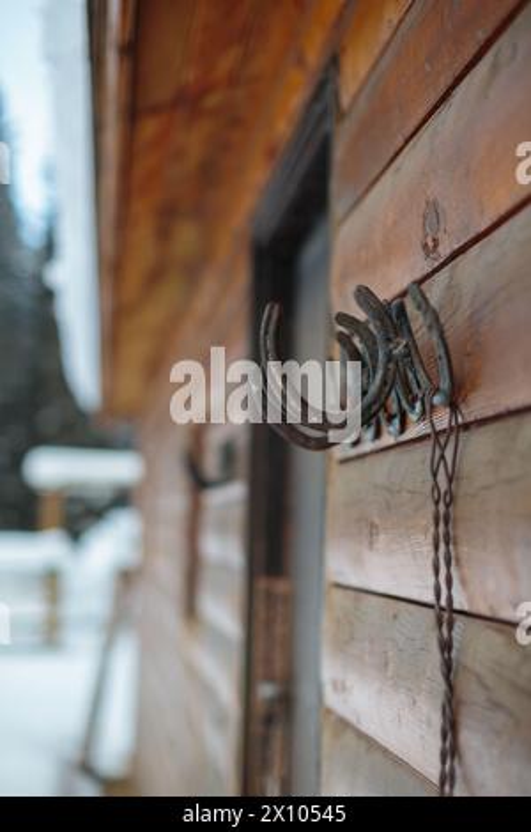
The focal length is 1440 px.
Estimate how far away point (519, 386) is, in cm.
98.8
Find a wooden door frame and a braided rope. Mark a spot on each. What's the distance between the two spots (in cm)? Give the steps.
Wooden door frame: at (269, 454), depth ≈ 186.4 cm
Braided rope: at (445, 577), depth ≈ 106.9 cm
Difference in the image plane ≈ 14.6 cm
Depth difference = 186.4 - 106.9 = 79.5 cm
Total distance = √(difference in the image plane² + depth difference²) = √(14.6² + 79.5²) = 80.8 cm
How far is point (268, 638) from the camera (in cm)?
181.6
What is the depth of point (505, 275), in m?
1.008
